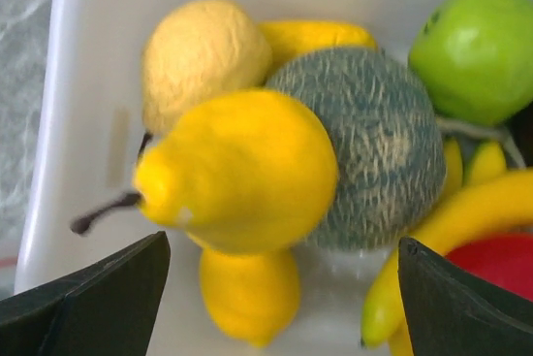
Prompt: Panning a tight window horizontally from the green fruit at column 484, row 54 toward the yellow fruit at column 250, row 284: is that a pan to the left or right?
Response: left

Prompt: Which direction, right or left as seen in the image, should the green fruit at column 484, row 54 be nudged to get it closer to the yellow fruit at column 250, row 284?
Response: left

Prompt: Were the photo printed and hung upside down on a wall, which of the yellow fruit at column 250, row 284 or the green fruit at column 484, row 54 would be seen nearer the ceiling?
Response: the yellow fruit

